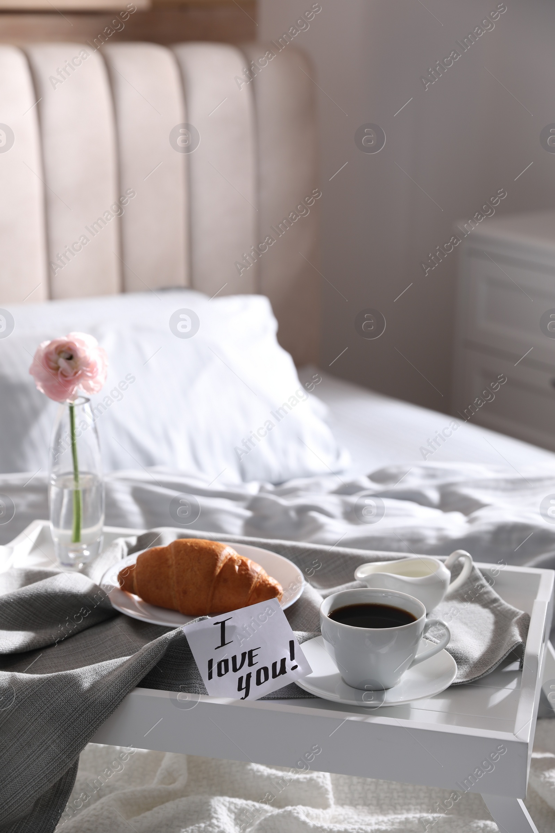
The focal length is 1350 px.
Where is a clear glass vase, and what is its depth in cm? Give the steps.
Location: (75, 485)
Endpoints: (75, 400), (76, 568)
Size in the image = √((76 − 75)² + (568 − 400)²) = 168 px
True size ≈ 18.6 cm
Depth = focal length × true size / size in the image = 1350 × 18.6 / 168 = 149.5 cm
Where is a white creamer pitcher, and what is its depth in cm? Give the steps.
Location: (417, 577)
Endpoints: (355, 577), (469, 574)
Size in the image = √((469 − 355)² + (577 − 574)²) = 114 px
True size ≈ 11.3 cm
Depth = focal length × true size / size in the image = 1350 × 11.3 / 114 = 133.8 cm
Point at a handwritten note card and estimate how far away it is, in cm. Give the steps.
Location: (246, 652)
Endpoints: (191, 650), (303, 654)
Size in the image = √((303 − 191)² + (654 − 650)²) = 112 px
True size ≈ 9.9 cm
Depth = focal length × true size / size in the image = 1350 × 9.9 / 112 = 119.3 cm
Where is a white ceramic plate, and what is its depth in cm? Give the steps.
Location: (178, 619)
Endpoints: (110, 600), (299, 571)
Size in the image = √((299 − 110)² + (600 − 571)²) = 191 px
True size ≈ 19.4 cm
Depth = focal length × true size / size in the image = 1350 × 19.4 / 191 = 137.1 cm
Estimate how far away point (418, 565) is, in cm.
136.4
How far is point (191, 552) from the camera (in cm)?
132.4
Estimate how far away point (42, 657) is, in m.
1.29
